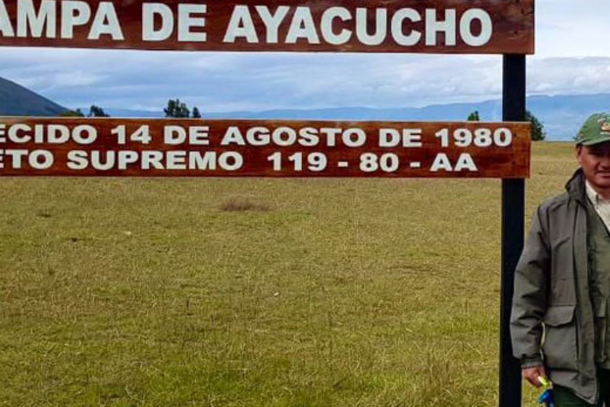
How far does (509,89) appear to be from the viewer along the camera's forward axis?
466 cm

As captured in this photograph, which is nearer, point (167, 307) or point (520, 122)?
point (520, 122)

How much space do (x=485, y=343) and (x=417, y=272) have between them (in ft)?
14.1

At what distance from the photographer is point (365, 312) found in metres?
10.2

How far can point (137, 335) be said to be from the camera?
8987mm

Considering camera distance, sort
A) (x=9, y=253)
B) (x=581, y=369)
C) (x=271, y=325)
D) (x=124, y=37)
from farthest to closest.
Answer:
1. (x=9, y=253)
2. (x=271, y=325)
3. (x=124, y=37)
4. (x=581, y=369)

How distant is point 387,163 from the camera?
183 inches

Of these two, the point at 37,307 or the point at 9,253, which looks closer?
the point at 37,307

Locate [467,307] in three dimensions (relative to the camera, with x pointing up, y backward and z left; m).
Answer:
(-1.21, -10.63, -1.90)

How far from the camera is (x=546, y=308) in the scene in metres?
3.77

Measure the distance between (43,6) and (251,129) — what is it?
117cm

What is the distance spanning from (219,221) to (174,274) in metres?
5.58

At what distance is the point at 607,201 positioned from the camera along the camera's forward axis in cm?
374

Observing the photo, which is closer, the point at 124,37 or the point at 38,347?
the point at 124,37

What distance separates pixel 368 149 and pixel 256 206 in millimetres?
15776

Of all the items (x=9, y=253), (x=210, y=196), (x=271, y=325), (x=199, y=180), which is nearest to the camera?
(x=271, y=325)

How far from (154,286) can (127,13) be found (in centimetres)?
732

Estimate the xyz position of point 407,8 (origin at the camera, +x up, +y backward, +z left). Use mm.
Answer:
(994, -4591, -525)

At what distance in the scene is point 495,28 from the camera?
462 centimetres

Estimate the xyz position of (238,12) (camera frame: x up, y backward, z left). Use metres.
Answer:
(0.96, -4.55, 0.33)

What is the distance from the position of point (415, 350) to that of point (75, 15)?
16.3ft

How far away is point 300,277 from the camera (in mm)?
12267

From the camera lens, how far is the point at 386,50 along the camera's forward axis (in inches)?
182
